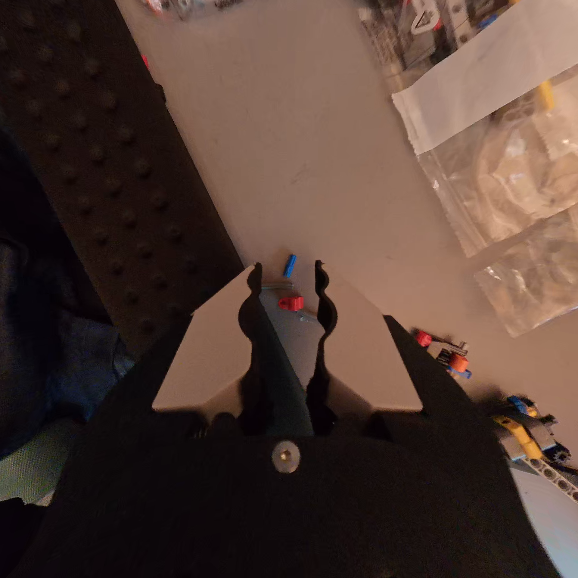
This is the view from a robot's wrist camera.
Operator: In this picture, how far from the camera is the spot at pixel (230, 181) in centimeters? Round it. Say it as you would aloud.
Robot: seventeen centimetres
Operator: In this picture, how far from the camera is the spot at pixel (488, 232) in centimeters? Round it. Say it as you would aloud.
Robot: sixteen centimetres
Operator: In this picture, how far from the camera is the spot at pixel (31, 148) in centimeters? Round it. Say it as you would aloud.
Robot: sixteen centimetres
